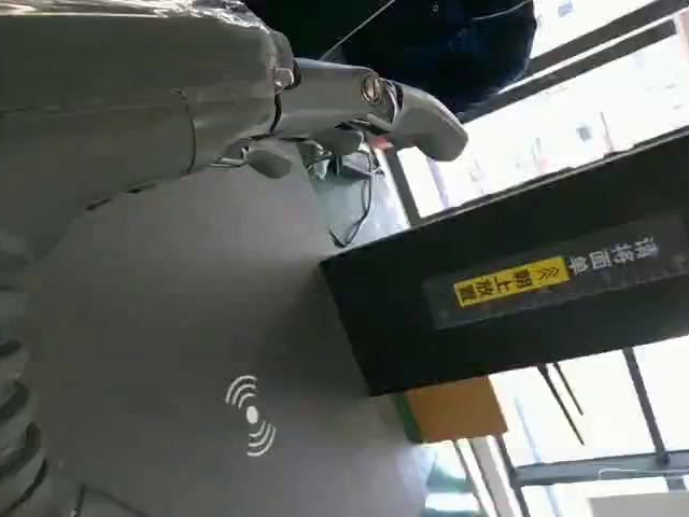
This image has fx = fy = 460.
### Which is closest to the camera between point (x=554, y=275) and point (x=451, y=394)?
Point (x=554, y=275).

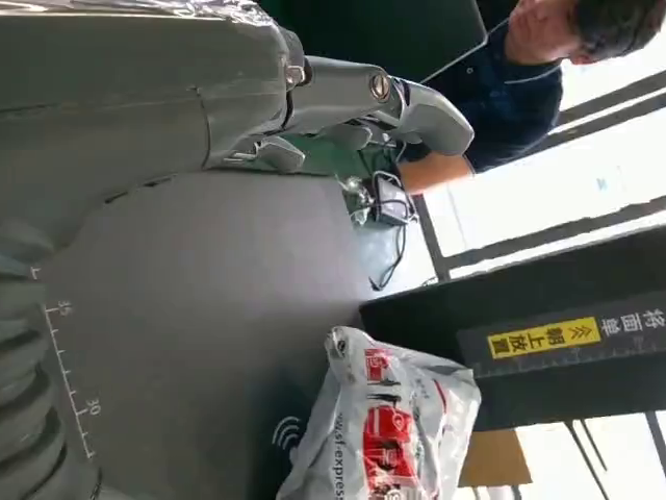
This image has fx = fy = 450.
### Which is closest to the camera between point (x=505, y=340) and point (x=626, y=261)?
Point (x=626, y=261).

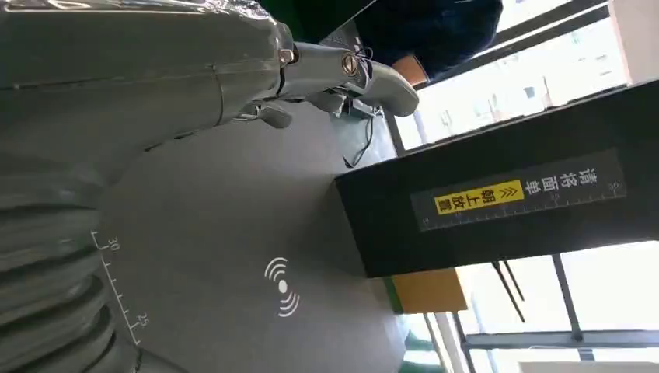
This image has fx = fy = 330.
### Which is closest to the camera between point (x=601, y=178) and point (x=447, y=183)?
Point (x=601, y=178).

